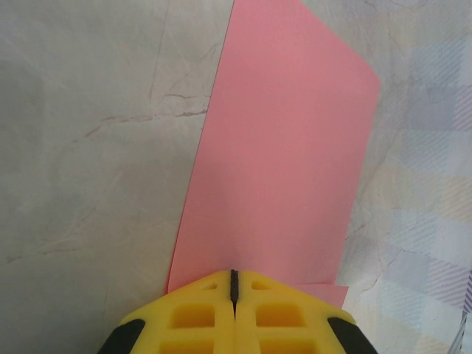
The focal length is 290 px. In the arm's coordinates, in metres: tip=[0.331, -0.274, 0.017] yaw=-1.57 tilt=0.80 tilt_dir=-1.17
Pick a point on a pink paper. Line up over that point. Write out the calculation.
Pink paper: pixel (271, 195)
Spot straight below the gripper: (228, 284)
Error right in the image: about 0.020 m
Error up in the image: about 0.027 m
Image right, in the arm's axes = (cos(yaw), sin(yaw)) = (cos(-1.57), sin(-1.57)) = (0.001, -1.000)
Image up, in the arm's axes = (-sin(yaw), cos(yaw)) = (1.000, 0.001)
Move = error right * image right + error up * image up = 0.020 * (0.001, -1.000) + 0.027 * (1.000, 0.001) = (0.027, -0.020) m
Goal = tip + move = (0.331, -0.274) + (0.027, -0.020) = (0.358, -0.294) m
Distance to move = sqrt(0.027^2 + (-0.020)^2) = 0.034 m
Lined up already (within 0.02 m)? 0.034 >= 0.02, so no
